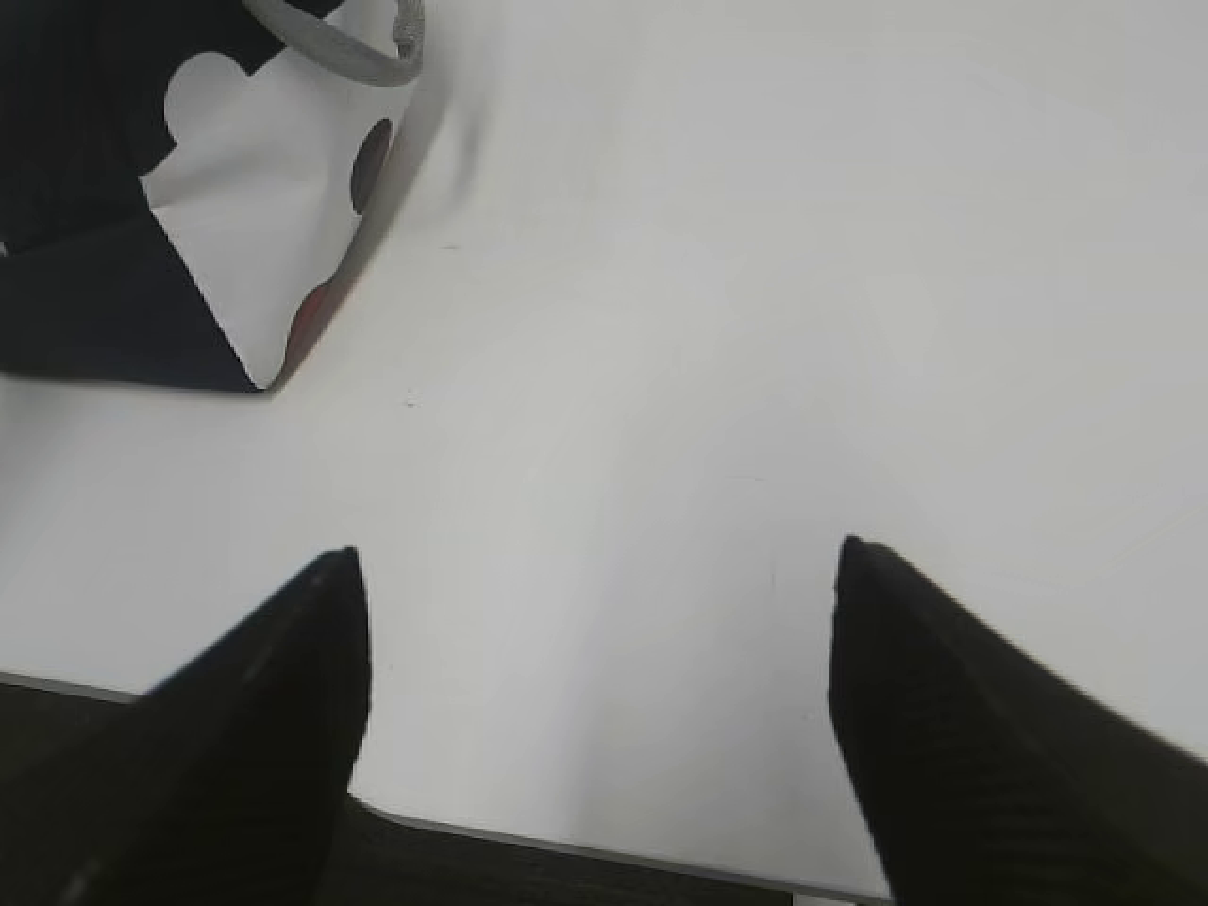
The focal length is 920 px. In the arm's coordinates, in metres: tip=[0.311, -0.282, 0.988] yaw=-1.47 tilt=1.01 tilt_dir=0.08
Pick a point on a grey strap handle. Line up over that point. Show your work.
Grey strap handle: pixel (321, 42)
Spot straight below the gripper: (568, 869)
Error right in the picture ~ -0.101 m
Error up in the picture ~ 0.284 m
Picture right, in the arm's axes = (cos(yaw), sin(yaw)) = (cos(-1.47), sin(-1.47)) = (0.101, -0.995)
Picture up, in the arm's axes = (-sin(yaw), cos(yaw)) = (0.995, 0.101)
Move = error right * picture right + error up * picture up = -0.101 * (0.101, -0.995) + 0.284 * (0.995, 0.101) = (0.272, 0.129) m
Goal = tip + move = (0.311, -0.282) + (0.272, 0.129) = (0.583, -0.153) m
Distance to move = sqrt(0.272**2 + 0.129**2) = 0.301 m
Lined up before moving (within 0.02 m)? 0.301 >= 0.02, so no
